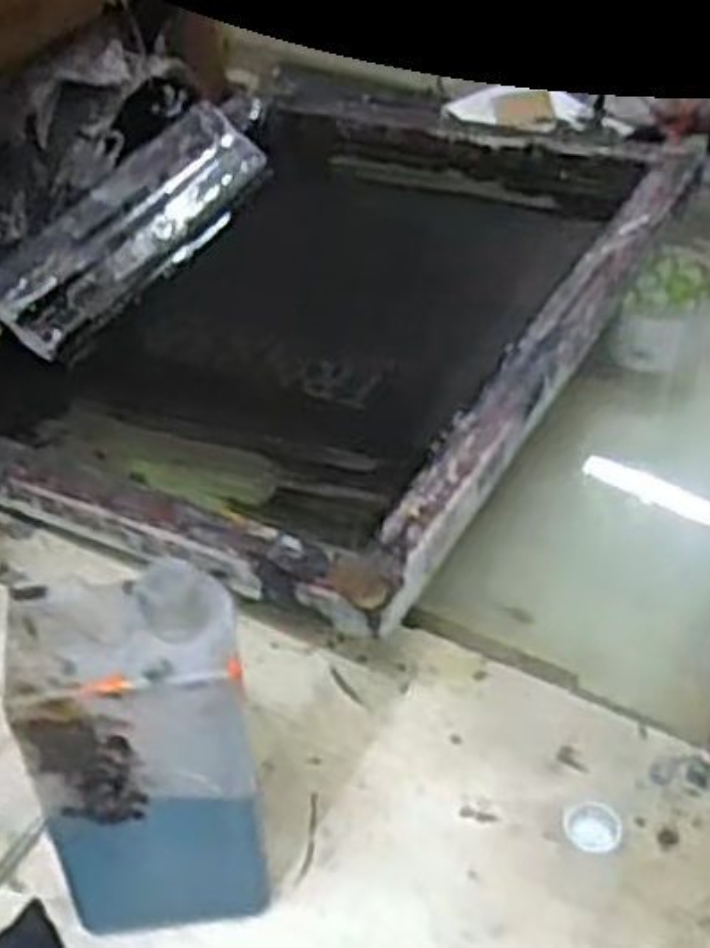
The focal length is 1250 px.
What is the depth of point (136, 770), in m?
0.52
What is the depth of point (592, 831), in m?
0.62
